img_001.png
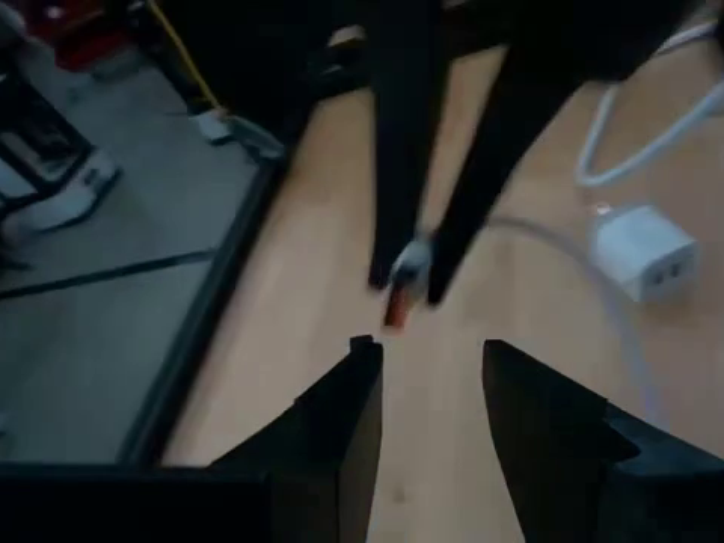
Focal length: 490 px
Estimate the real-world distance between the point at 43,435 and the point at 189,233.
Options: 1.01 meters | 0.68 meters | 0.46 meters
1.01 meters
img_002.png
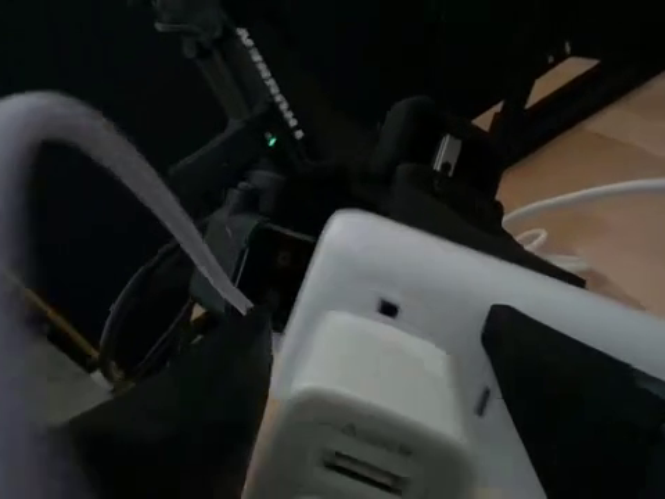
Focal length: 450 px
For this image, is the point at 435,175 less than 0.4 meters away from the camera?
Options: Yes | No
Yes
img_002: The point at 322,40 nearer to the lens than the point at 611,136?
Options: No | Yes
No
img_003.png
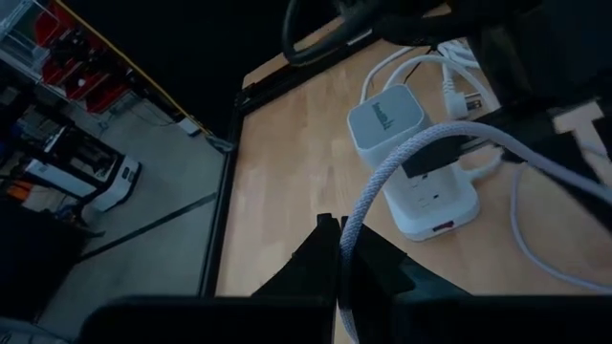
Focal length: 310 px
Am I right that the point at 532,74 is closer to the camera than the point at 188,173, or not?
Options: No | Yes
Yes
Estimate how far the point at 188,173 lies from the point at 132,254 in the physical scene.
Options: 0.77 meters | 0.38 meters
0.77 meters
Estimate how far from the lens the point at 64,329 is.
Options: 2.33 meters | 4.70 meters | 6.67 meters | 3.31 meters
2.33 meters
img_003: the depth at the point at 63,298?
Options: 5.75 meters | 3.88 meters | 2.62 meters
2.62 meters
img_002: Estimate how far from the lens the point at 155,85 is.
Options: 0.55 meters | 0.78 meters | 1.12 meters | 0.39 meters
1.12 meters
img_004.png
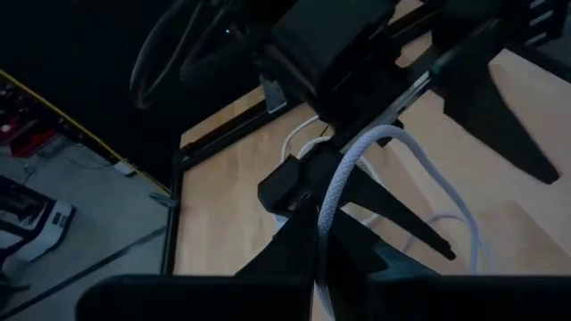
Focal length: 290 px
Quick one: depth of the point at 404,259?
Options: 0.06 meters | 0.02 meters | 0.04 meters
0.06 meters
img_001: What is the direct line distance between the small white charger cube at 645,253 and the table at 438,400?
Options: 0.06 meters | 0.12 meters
0.12 meters
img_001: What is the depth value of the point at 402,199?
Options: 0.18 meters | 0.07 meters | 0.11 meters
0.11 meters
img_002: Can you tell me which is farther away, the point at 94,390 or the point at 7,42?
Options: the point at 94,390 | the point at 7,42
the point at 94,390
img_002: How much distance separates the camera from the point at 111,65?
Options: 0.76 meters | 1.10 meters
1.10 meters
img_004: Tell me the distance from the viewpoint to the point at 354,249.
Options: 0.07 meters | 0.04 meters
0.07 meters
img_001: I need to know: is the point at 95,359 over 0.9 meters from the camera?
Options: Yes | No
Yes
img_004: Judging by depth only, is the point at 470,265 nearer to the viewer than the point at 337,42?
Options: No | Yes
No
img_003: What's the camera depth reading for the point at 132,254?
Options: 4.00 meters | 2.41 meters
2.41 meters
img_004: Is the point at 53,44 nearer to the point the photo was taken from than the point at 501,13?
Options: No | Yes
No
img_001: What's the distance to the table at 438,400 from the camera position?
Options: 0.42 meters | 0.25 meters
0.25 meters
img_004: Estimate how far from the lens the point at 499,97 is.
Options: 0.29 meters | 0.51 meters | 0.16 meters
0.16 meters
